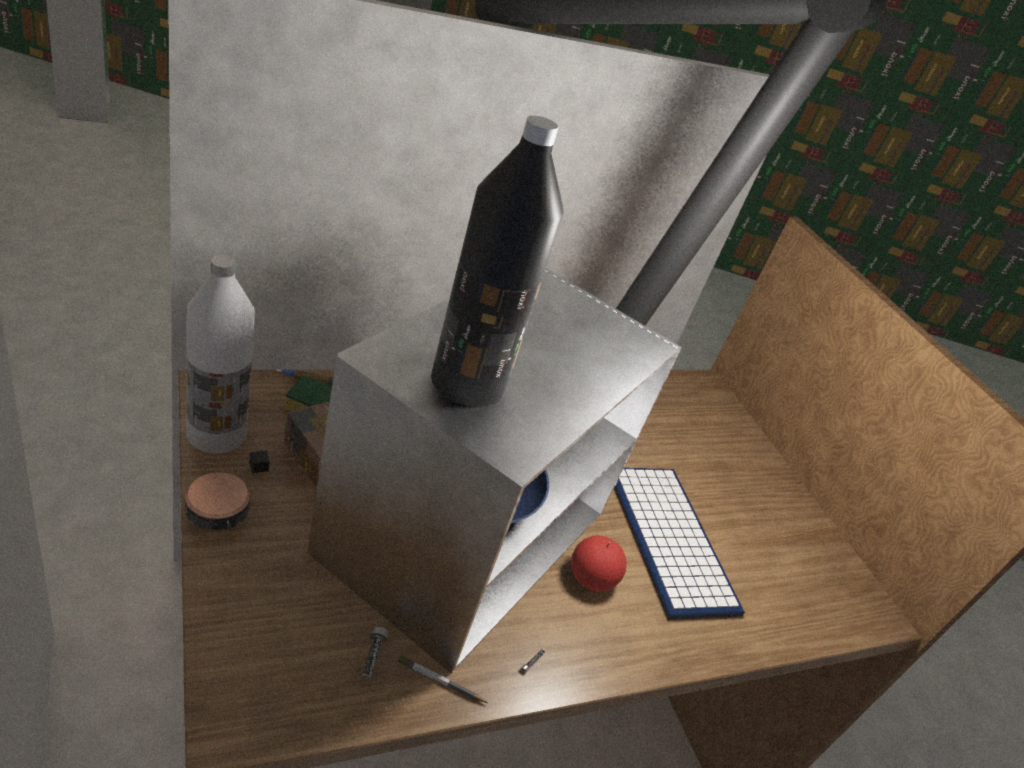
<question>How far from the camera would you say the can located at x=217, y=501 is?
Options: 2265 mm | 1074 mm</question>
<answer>1074 mm</answer>
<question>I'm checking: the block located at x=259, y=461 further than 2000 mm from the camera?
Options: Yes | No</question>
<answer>No</answer>
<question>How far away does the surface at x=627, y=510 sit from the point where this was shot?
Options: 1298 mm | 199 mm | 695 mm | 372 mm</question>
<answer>1298 mm</answer>
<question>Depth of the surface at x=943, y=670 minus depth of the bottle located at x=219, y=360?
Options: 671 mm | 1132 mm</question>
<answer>1132 mm</answer>
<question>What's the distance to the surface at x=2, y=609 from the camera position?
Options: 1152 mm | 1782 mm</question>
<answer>1152 mm</answer>
